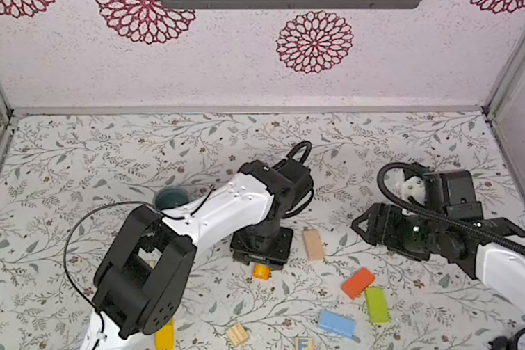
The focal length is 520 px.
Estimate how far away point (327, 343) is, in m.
0.887
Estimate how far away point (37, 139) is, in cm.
118.4
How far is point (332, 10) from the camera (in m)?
1.100
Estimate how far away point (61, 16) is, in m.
1.083
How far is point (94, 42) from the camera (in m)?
1.132
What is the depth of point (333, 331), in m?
0.891
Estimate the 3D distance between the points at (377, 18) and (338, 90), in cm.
21.2
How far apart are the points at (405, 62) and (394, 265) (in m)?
0.475
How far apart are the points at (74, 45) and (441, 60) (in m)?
0.825
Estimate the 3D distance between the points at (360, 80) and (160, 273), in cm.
82.3
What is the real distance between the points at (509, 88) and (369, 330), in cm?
69.0
